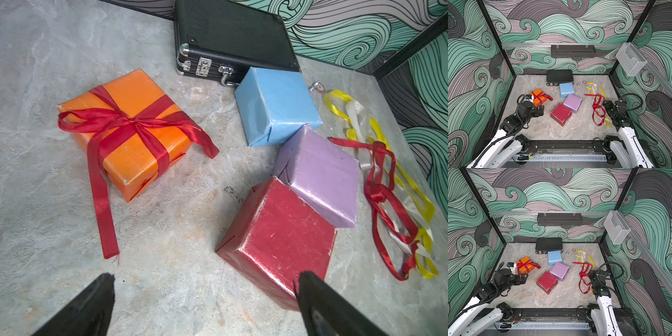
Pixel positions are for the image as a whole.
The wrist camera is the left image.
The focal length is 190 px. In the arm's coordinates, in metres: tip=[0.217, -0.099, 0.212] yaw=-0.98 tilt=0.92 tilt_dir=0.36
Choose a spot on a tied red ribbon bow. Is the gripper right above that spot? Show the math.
Tied red ribbon bow: at (127, 121)
Where the gripper would land: (165, 266)
Gap right in the picture ~ -0.072 m
Gap up in the picture ~ 0.166 m
Picture right, in the arm's axes = (cos(yaw), sin(yaw)) = (cos(-0.98), sin(-0.98)) = (0.557, -0.830)
Picture up, in the arm's axes = (-sin(yaw), cos(yaw)) = (0.830, 0.557)
Move = gap right * picture right + gap up * picture up = -0.072 * (0.557, -0.830) + 0.166 * (0.830, 0.557) = (0.098, 0.152) m
Target = tip + move = (0.217, -0.099) + (0.098, 0.152) = (0.315, 0.053) m
Length of the move = sqrt(0.098**2 + 0.152**2) = 0.181 m
Lined up (within 0.02 m)? 0.181 >= 0.02, so no
